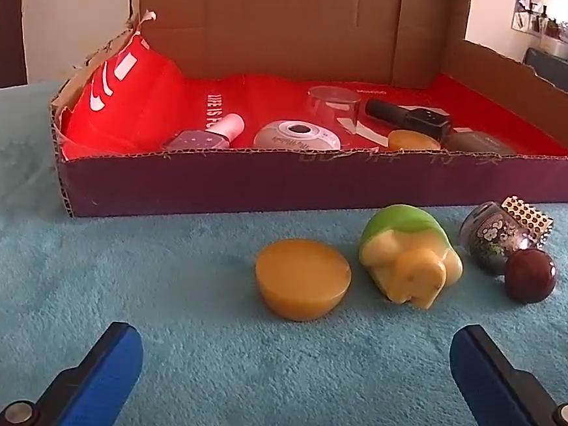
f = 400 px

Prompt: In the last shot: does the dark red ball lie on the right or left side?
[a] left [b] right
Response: b

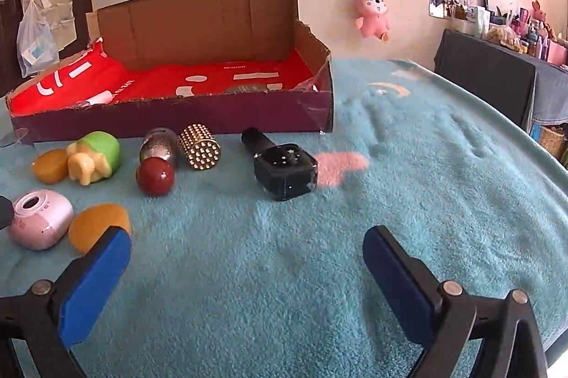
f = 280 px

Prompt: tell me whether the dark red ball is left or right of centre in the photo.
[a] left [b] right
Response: a

